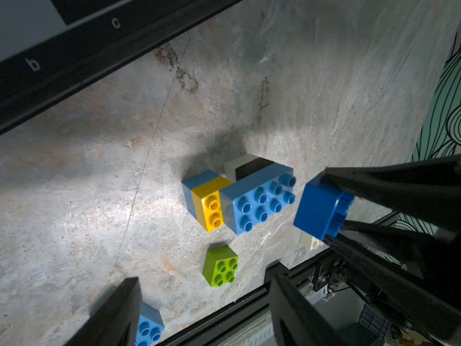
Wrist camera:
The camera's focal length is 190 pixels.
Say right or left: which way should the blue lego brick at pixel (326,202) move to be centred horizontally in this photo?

Left

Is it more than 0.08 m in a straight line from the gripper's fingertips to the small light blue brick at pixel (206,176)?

Yes

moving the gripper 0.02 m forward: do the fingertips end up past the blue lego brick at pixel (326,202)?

No

